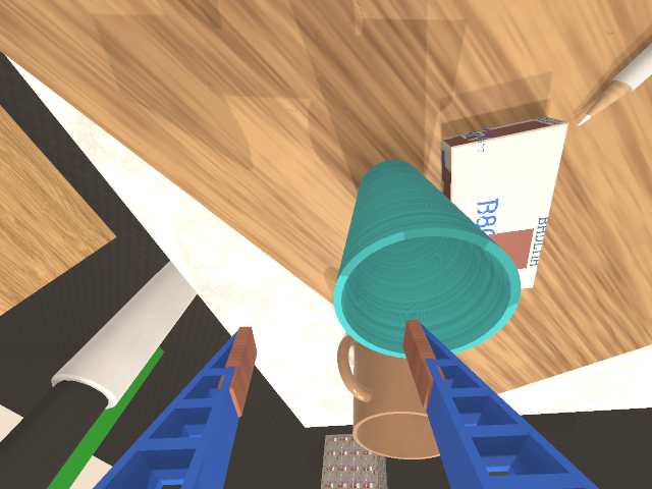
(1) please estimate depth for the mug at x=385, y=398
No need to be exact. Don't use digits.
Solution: Twenty-one centimetres.
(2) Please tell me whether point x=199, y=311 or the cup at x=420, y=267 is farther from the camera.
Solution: Point x=199, y=311.
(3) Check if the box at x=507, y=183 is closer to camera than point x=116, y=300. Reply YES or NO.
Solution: YES.
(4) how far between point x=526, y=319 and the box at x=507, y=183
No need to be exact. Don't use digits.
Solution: Fifteen centimetres.
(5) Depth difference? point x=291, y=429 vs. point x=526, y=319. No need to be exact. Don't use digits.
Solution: Two hundred eighteen centimetres.
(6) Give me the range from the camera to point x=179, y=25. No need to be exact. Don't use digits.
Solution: Fifteen centimetres.
